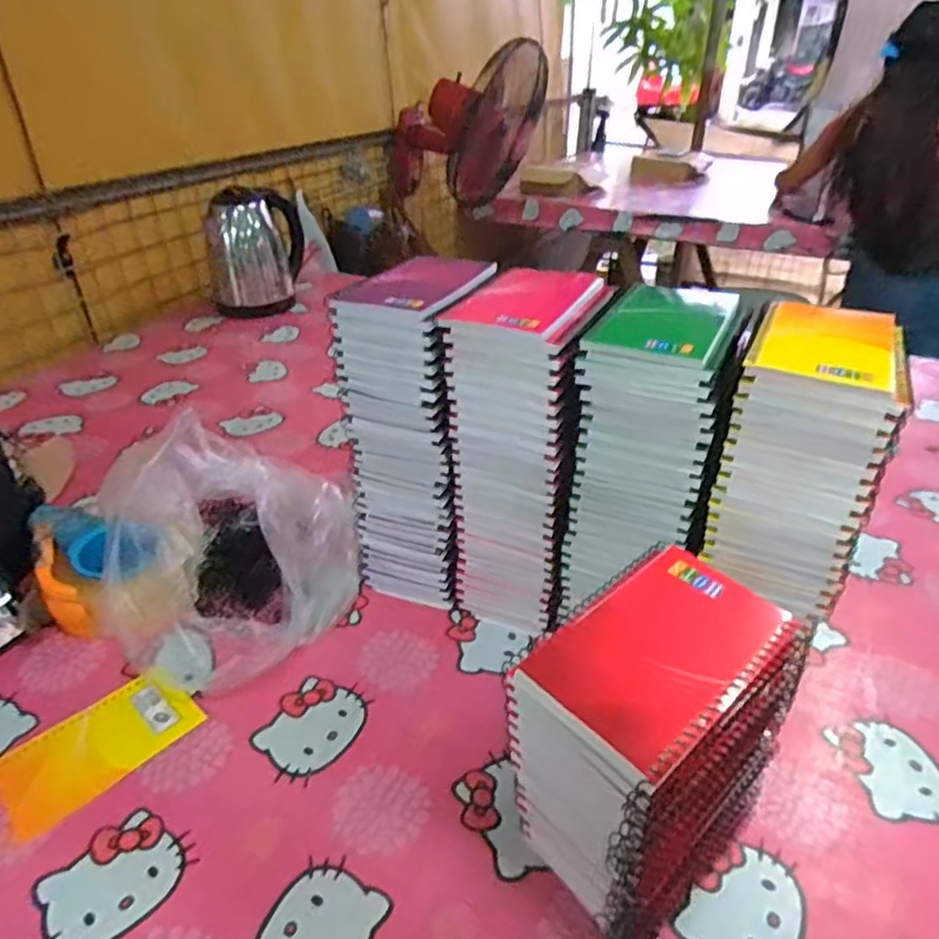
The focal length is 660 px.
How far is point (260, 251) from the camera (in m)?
1.22
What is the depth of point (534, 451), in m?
0.51
